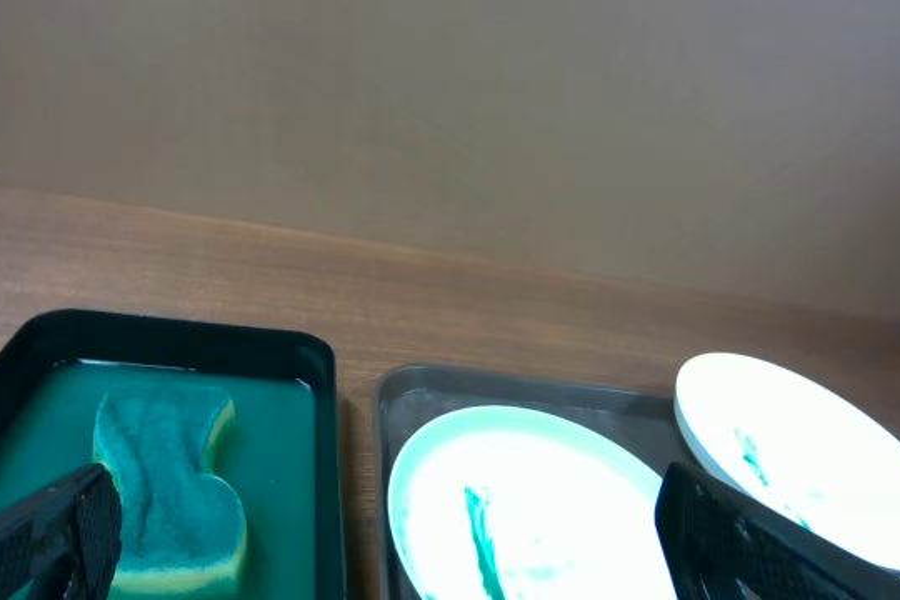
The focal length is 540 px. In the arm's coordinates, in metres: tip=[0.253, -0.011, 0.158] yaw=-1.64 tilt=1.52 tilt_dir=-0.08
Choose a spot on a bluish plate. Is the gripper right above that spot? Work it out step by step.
Bluish plate: pixel (532, 499)
Spot straight below the gripper: below the image
Error right in the image ≈ 0.121 m
Error up in the image ≈ 0.159 m
Image right, in the arm's axes = (cos(yaw), sin(yaw)) = (cos(-1.64), sin(-1.64)) = (-0.069, -0.998)
Image up, in the arm's axes = (-sin(yaw), cos(yaw)) = (0.998, -0.069)
Move = error right × image right + error up × image up = 0.121 × (-0.069, -0.998) + 0.159 × (0.998, -0.069) = (0.150, -0.132) m
New position = tip + move = (0.253, -0.011) + (0.150, -0.132) = (0.403, -0.143) m
Length of the move = √(0.150² + (-0.132)²) = 0.200 m
Lined up (within 0.02 m)? 0.200 ≥ 0.02, so no
